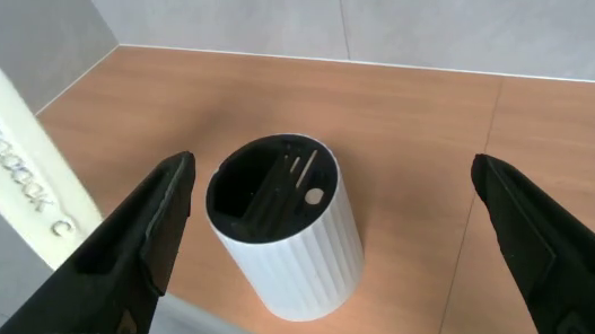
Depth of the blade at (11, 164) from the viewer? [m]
0.224 m
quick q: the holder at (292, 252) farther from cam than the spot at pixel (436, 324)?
no
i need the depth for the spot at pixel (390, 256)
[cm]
52.4 cm
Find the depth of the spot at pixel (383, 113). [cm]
72.7 cm
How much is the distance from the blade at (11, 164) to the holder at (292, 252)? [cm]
23.5 cm
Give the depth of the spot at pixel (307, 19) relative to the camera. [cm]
79.1 cm
